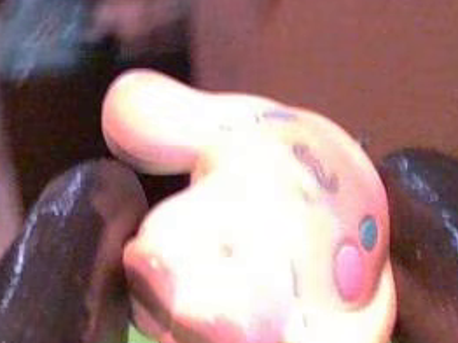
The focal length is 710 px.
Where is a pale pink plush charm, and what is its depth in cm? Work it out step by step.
Location: (257, 261)
Endpoints: (129, 284), (387, 245)
Apparent size = √((387 − 129)² + (284 − 245)²) = 261 px
Real size ≈ 3.1 cm
Depth = focal length × real size ÷ apparent size = 710 × 3.1 ÷ 261 = 8.4 cm
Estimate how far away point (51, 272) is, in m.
0.072
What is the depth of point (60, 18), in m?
1.002
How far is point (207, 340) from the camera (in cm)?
8.0
